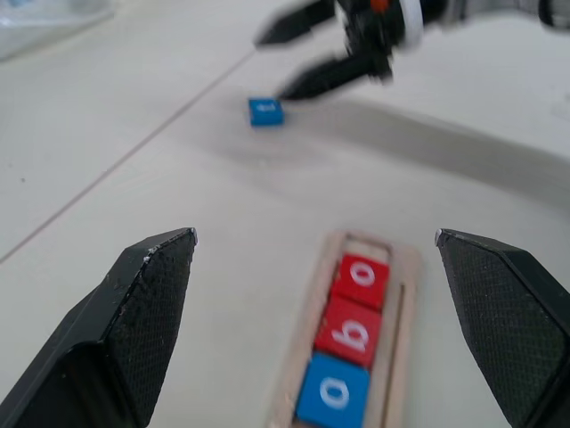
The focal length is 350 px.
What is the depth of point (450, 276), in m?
0.10
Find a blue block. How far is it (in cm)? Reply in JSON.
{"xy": [333, 396], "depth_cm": 16.8}
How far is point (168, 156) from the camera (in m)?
0.27
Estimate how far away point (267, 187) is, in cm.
25.6
